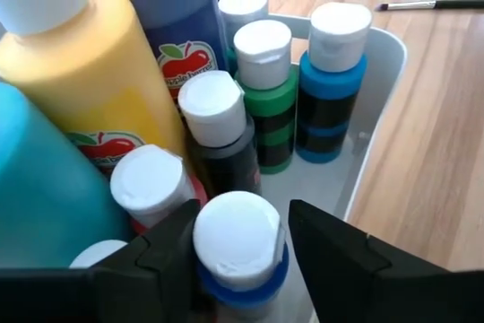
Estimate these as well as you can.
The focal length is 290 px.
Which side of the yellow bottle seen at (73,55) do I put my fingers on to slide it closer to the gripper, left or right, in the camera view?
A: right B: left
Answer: B: left
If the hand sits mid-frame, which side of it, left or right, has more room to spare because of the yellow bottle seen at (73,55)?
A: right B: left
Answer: A: right
